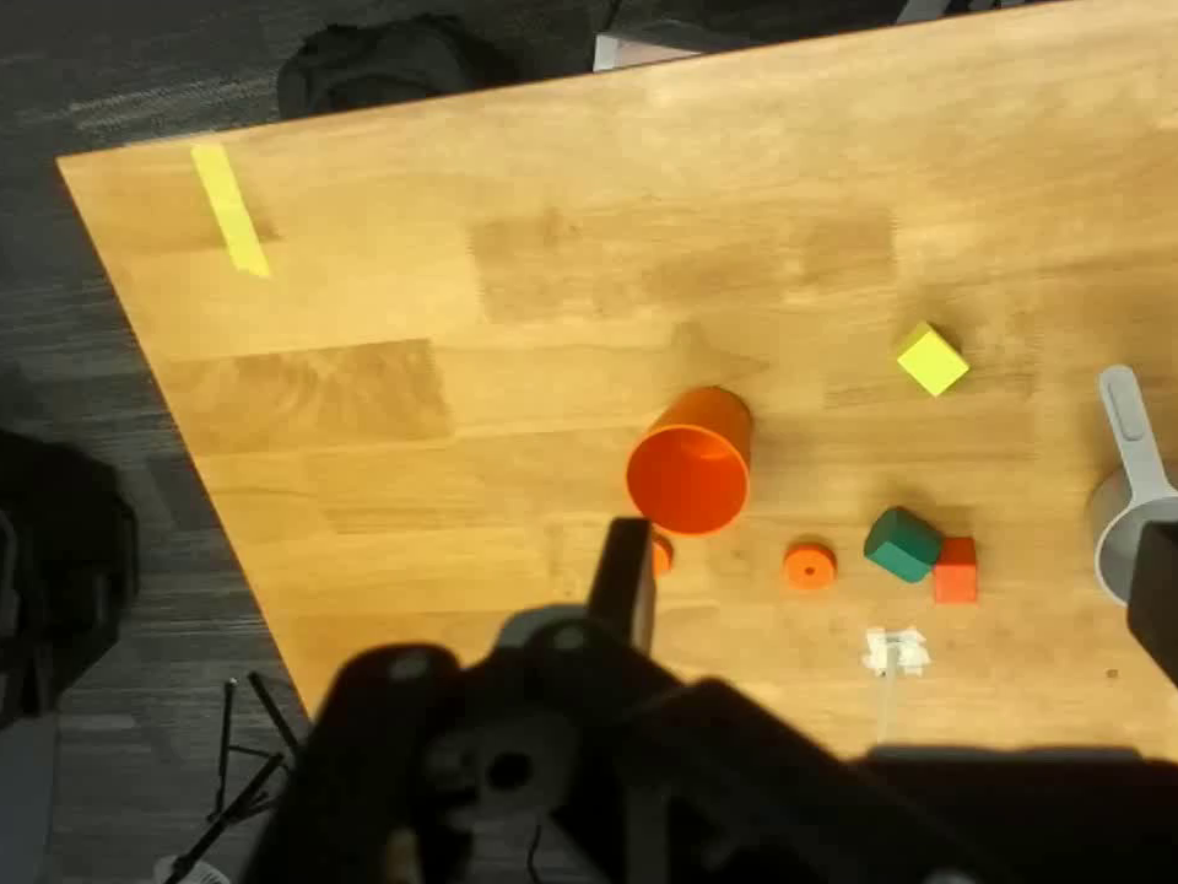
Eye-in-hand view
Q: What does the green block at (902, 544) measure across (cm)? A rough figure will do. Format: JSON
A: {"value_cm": 5}
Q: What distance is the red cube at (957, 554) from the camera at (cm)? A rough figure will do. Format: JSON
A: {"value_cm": 60}
